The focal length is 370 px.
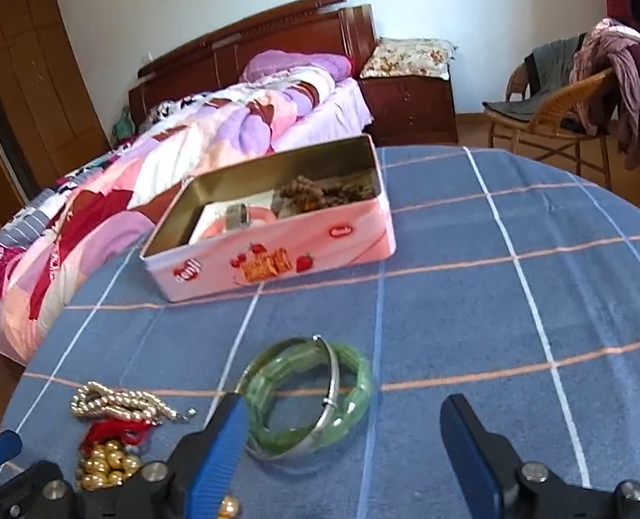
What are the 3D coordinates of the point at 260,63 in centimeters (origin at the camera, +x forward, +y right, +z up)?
(200.9, -37.3, 122.3)

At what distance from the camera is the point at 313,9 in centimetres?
197.3

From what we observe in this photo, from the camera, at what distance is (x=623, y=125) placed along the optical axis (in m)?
0.71

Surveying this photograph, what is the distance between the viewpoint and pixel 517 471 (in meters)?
0.06

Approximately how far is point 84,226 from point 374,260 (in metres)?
0.86

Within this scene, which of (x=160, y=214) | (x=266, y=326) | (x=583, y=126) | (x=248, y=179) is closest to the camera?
(x=266, y=326)

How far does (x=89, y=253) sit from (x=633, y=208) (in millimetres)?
814

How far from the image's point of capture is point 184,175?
2.860 ft

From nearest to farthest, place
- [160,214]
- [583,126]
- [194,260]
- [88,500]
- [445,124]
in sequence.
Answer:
[88,500] < [194,260] < [160,214] < [583,126] < [445,124]

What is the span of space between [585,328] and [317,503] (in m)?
0.16

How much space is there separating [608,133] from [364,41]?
5.095 feet

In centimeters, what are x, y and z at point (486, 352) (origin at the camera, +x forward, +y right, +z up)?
(16.9, 8.6, -4.6)

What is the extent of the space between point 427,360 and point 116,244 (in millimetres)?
624

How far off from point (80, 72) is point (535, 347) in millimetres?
4105

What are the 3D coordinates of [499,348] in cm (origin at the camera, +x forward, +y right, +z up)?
(16.8, 9.3, -4.4)

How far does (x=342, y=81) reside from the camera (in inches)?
75.87

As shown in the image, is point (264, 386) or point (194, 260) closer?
point (264, 386)

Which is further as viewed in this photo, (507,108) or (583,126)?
(507,108)

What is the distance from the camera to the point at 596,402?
0.12 meters

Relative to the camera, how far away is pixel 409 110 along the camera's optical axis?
198.3 centimetres

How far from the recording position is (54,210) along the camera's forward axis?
108.8cm

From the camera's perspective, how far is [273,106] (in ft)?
3.92

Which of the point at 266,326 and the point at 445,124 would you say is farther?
the point at 445,124
